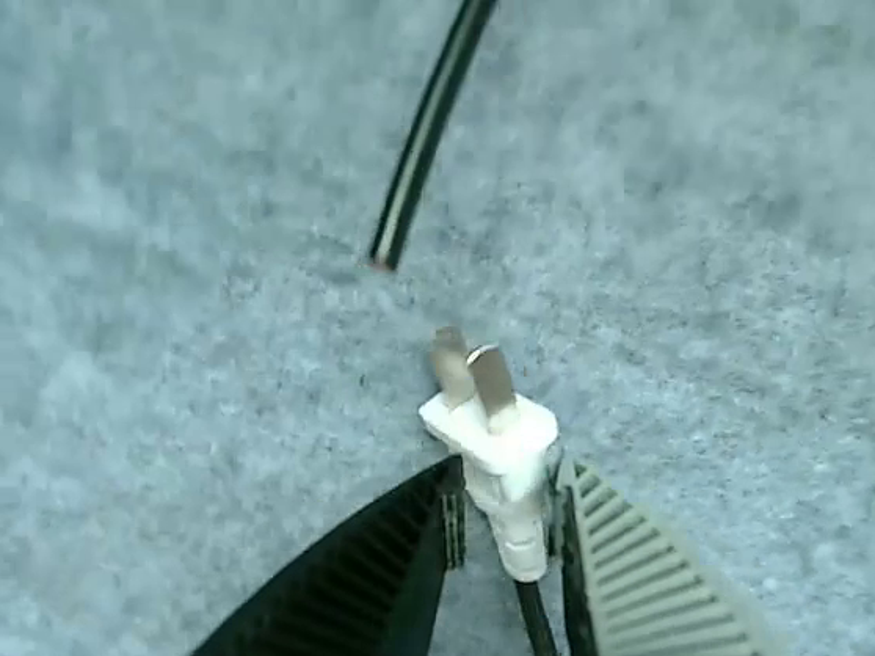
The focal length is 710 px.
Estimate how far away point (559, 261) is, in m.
0.13
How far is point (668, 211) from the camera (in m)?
0.12
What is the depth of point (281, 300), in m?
0.13
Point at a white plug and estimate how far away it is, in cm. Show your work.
Pixel: (501, 430)
Edge pixels: (439, 331), (543, 517)
Apparent span = √((543 − 439)² + (517 − 331)²) = 213 px
Physical span ≈ 4.1 cm
Depth = focal length × physical span / apparent span = 710 × 4.1 / 213 = 13.7 cm
